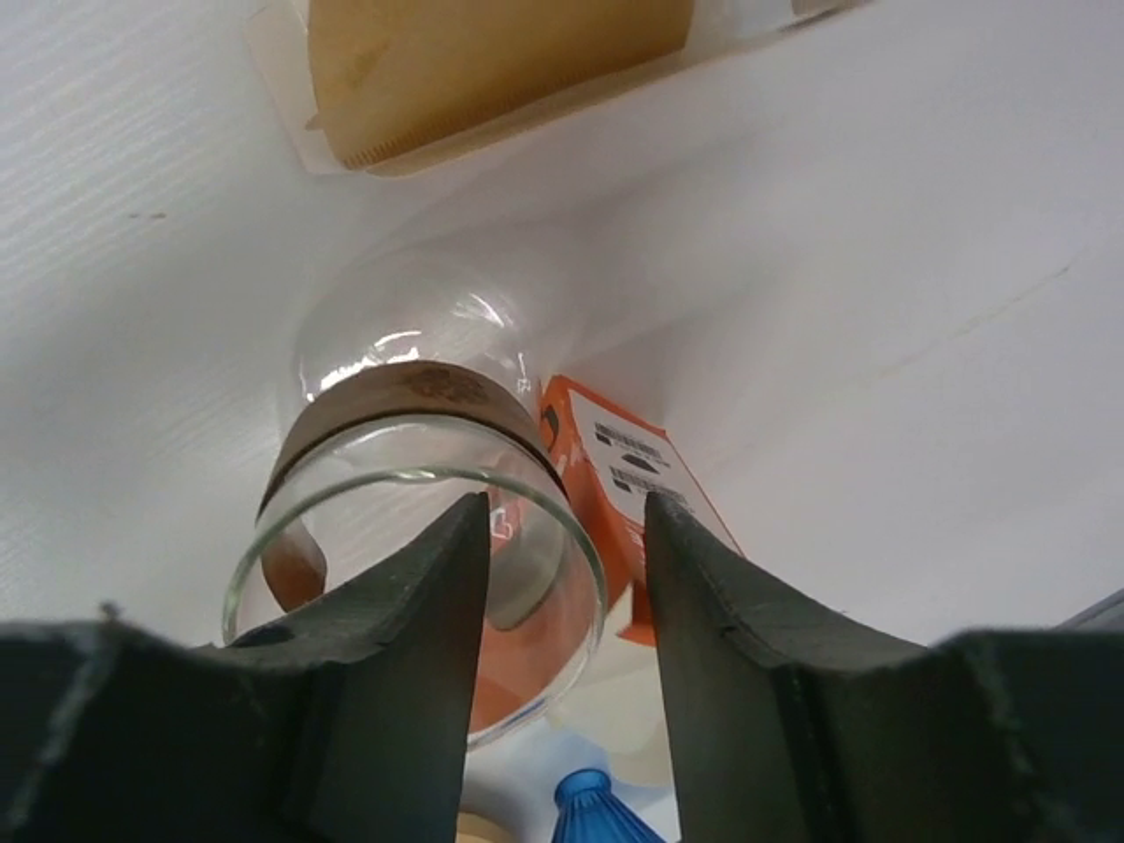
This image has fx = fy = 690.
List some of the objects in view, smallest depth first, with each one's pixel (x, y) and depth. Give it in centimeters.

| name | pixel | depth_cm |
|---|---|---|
| clear drinking glass | [557, 641] | 15.5 |
| orange box | [606, 459] | 21.0 |

